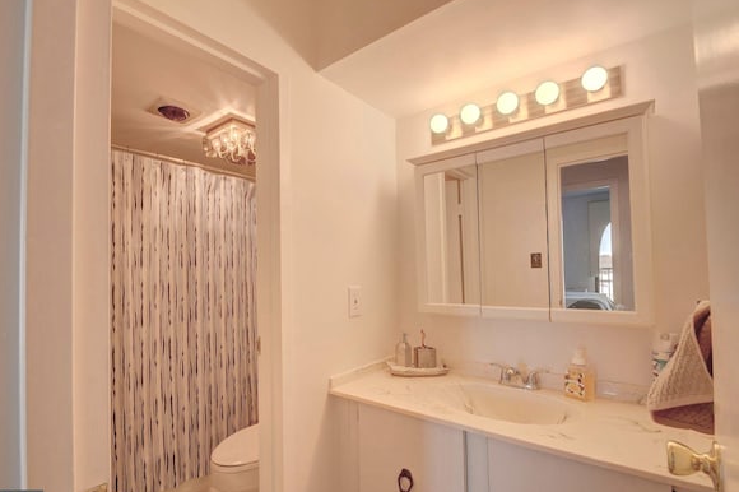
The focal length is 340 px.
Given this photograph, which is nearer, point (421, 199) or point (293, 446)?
point (293, 446)

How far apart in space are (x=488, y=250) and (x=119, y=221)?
187 centimetres

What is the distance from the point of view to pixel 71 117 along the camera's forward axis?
0.37 metres

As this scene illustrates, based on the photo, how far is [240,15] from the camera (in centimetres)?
109

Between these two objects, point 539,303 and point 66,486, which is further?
point 539,303

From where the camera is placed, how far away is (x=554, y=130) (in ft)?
4.09

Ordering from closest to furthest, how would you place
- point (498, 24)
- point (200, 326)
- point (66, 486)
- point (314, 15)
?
point (66, 486) < point (498, 24) < point (314, 15) < point (200, 326)

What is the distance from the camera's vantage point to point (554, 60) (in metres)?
1.31

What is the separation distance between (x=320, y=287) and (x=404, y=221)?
630 millimetres

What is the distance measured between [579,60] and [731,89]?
118cm

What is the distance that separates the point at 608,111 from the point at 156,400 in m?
2.49

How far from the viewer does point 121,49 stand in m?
1.30

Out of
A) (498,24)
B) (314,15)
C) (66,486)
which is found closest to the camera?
(66,486)

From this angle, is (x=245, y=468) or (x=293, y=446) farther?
(x=245, y=468)

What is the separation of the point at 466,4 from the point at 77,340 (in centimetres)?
122

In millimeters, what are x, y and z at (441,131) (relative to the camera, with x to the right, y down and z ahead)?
(336, -534, 1580)

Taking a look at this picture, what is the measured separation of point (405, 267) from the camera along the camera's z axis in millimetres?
1720

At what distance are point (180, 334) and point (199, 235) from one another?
2.03 feet

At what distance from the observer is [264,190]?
120 centimetres

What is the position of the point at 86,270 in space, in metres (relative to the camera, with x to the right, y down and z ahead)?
(-0.34, 0.03, 0.39)

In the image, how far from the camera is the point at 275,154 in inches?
46.5

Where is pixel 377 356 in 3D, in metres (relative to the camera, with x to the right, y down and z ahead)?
(0.04, 0.52, 1.57)

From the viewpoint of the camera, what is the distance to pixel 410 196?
67.1 inches
